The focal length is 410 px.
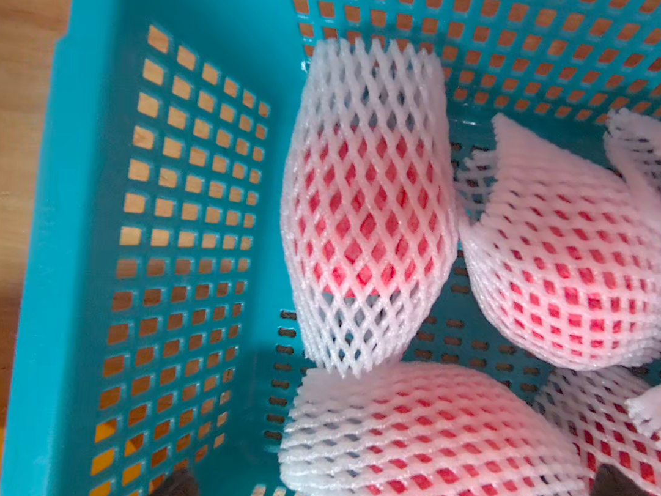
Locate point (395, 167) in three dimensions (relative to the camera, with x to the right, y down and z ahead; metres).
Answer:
(0.025, -0.028, 0.152)

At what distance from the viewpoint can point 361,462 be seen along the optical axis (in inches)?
6.14

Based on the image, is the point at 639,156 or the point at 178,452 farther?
the point at 178,452

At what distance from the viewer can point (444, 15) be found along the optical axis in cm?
15.5

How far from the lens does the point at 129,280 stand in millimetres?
157

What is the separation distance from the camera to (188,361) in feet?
0.630

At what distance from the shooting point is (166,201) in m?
0.177

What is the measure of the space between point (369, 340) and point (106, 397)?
9.5 cm

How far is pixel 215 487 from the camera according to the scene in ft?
0.689

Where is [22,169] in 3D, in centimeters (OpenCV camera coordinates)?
(-16.5, -4.0, 25.8)

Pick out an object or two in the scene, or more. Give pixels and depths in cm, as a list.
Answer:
- apples [369, 228]: 15.4 cm

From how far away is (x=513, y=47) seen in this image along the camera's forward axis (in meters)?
0.161

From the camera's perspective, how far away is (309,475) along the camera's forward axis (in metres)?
0.164

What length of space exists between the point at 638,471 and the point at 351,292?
0.134m

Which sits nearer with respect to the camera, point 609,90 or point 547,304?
point 547,304

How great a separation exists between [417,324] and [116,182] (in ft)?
0.384
